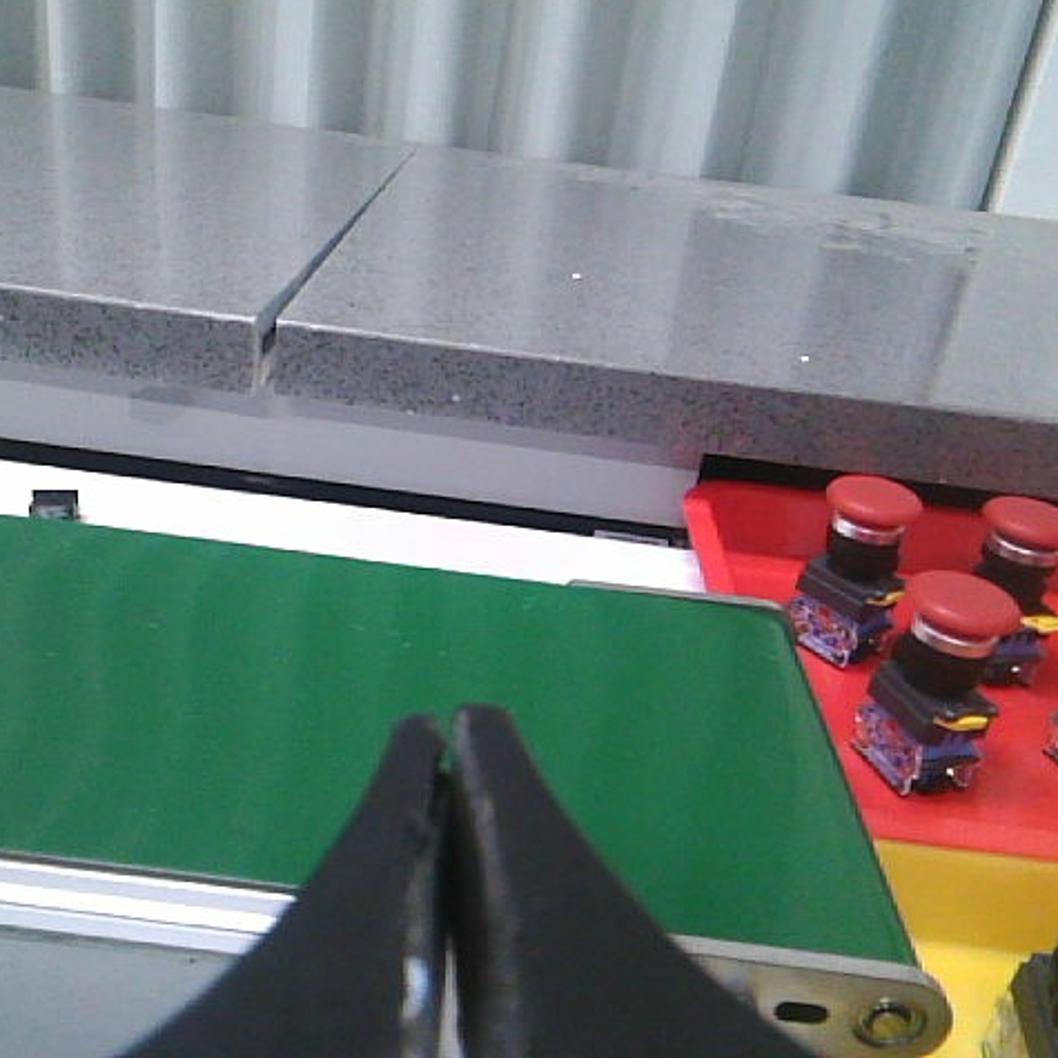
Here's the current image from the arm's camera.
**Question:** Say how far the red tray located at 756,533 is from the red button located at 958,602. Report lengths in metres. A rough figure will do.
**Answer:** distance from the red tray located at 756,533 to the red button located at 958,602 is roughly 0.17 m

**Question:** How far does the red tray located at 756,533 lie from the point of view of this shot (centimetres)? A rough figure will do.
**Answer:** The range from the camera to the red tray located at 756,533 is 55 cm.

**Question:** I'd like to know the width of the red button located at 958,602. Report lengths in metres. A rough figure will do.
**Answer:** The physical width of the red button located at 958,602 comes out to 0.03 m.

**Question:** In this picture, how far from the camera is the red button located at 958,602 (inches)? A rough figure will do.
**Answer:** Along the camera's viewing axis, the red button located at 958,602 is 15 in out.

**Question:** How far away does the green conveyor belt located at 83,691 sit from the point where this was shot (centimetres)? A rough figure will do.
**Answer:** Relative to the camera, the green conveyor belt located at 83,691 sits at a depth of 30 cm.

